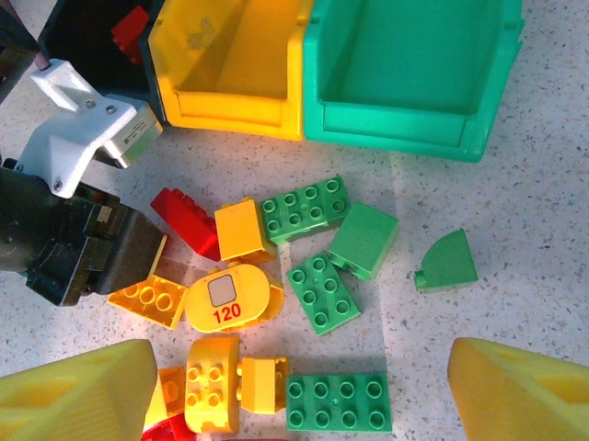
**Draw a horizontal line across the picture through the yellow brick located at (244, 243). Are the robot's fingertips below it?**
Yes.

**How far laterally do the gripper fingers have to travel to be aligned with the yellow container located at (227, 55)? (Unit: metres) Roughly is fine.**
Left 0.07 metres.

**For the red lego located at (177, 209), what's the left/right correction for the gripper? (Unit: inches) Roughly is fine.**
Left 4 inches.

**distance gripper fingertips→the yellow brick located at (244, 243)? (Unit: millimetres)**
164 millimetres.

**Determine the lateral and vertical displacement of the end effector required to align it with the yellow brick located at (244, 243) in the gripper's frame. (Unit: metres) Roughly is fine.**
Left 0.04 metres / down 0.05 metres.

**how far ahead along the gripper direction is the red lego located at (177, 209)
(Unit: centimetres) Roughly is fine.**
18 centimetres.

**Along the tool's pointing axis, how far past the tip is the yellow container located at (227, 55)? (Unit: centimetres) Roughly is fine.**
31 centimetres.

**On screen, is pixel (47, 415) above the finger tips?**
No.

